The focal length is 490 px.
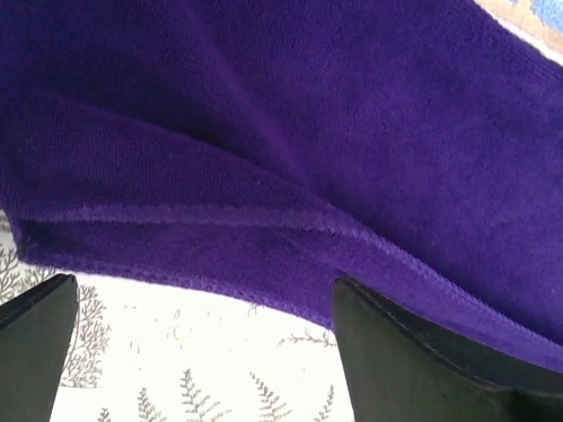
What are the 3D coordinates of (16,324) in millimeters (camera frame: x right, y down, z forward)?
(-56, 24, 96)

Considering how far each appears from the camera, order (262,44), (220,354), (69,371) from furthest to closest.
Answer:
(220,354), (69,371), (262,44)

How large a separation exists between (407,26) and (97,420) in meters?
0.19

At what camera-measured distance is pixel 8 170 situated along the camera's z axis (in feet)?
0.43

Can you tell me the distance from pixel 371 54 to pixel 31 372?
141mm

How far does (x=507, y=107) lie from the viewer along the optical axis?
0.641ft

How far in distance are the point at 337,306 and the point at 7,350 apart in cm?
9.1

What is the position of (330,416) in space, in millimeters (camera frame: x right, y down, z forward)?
(23, 99, 236)

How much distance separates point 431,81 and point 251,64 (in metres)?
0.07

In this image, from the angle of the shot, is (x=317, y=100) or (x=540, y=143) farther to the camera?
(x=540, y=143)

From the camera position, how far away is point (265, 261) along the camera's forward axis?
0.589 ft

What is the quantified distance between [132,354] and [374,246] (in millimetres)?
101

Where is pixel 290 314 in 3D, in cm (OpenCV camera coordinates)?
(0.3, 4.2, 19.7)

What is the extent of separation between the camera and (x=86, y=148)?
0.14m

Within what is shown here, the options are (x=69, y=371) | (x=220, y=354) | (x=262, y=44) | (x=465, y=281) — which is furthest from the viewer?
(x=465, y=281)

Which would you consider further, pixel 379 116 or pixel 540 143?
pixel 540 143

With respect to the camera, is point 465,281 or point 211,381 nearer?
point 211,381

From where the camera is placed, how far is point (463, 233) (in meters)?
0.22

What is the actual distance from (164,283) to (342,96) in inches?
3.58

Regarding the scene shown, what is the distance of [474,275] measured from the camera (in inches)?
9.00

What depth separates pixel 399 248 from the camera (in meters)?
0.21

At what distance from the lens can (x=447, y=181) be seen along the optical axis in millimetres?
203

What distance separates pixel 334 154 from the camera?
181 millimetres
